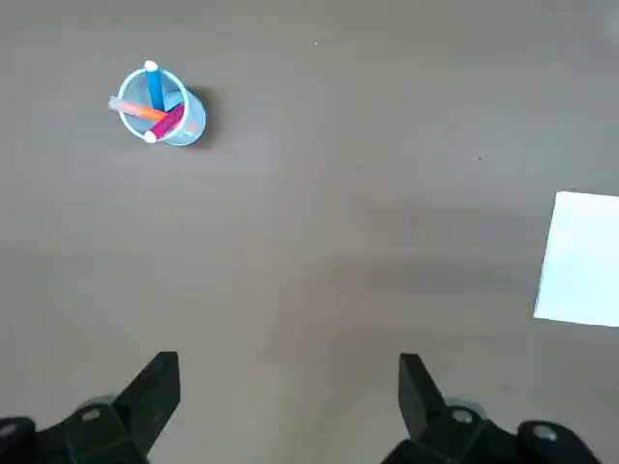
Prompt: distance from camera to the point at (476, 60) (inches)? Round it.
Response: About 22in from the camera.

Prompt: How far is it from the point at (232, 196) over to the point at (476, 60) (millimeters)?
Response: The distance is about 424mm.

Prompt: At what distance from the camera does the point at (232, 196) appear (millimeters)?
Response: I'd estimate 595mm.

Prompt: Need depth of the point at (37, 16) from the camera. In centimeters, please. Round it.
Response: Around 55cm.

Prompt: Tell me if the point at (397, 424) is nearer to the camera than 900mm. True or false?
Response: true

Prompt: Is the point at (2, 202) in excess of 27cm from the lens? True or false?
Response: true

